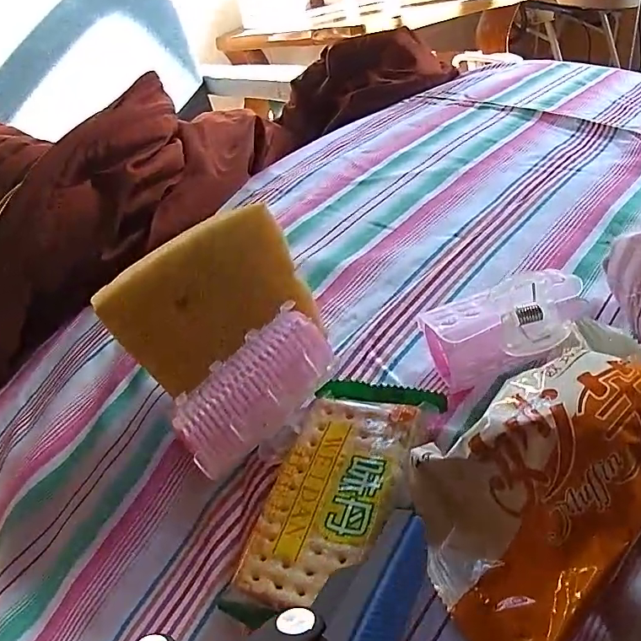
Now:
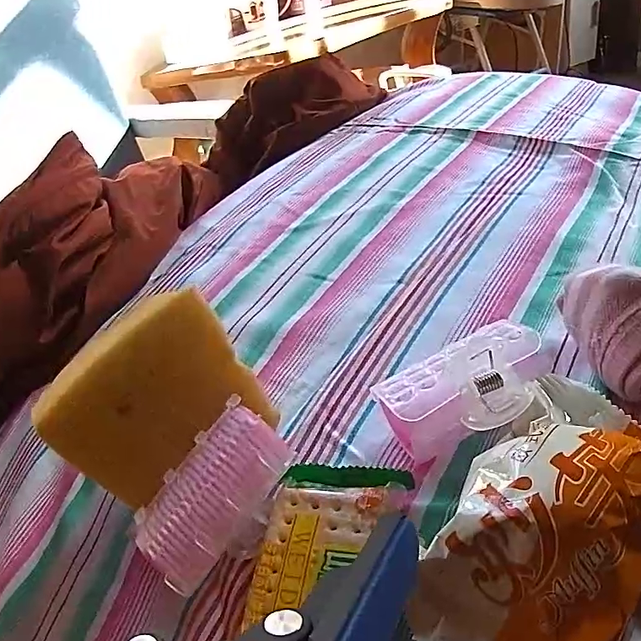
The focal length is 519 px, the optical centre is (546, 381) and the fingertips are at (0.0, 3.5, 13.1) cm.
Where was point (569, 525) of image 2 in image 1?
[588, 434]
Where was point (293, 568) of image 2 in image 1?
[319, 468]
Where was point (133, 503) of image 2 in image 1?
[176, 391]
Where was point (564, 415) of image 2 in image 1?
[597, 349]
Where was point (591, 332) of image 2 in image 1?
[631, 288]
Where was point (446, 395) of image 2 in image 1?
[488, 322]
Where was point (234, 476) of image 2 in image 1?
[277, 370]
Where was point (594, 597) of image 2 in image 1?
[603, 511]
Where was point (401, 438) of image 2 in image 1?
[441, 367]
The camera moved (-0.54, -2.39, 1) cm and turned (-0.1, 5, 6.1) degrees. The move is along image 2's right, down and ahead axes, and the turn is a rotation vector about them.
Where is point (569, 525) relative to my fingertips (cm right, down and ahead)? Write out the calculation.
Same point in image 1: (588, 434)
Lens distortion: small
Without the rotation = (588, 434) rotated by (0.1, -5, -6.1) degrees = (548, 431)
Parallax in y = 431 - 525 = -94 px
Pixels from centre = 431 - 381 = 50 px
Depth = (focal length · move down - pixels from centre · move ahead) / parallax = (519 · (-2.39) - 50 · 1) / (-94) = (-1240.41 - 50) / (-94) = -1290.41 / (-94) = 13.7 cm
Right of the camera = (x - centre x) · depth / focal length = (569 - 546) · 13.7 / 519 = 0.6 cm
Down from the camera = (y - centre y) · depth / focal length = (525 - 381) · 13.7 / 519 = 3.8 cm
Offset = (right, down, depth) - fingertips = (0.6, 3.8, 13.7) - (0.0, 3.5, 13.1) = (0.6, 0.3, 0.6) cm
Between the fingers? maybe
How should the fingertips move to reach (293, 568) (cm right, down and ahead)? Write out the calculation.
Same point in image 1: (319, 468)
Lens distortion: too large to triangulate
Depth ≈ 15.5 cm
Right of the camera ≈ -8.7 cm
Down from the camera ≈ 6.4 cm
Offset = (right, down, depth) - fingertips = (-8.7, 6.4, 15.5) - (0.0, 3.5, 13.1) = (-8.7, 2.9, 2.4) cm
Between the fingers? no
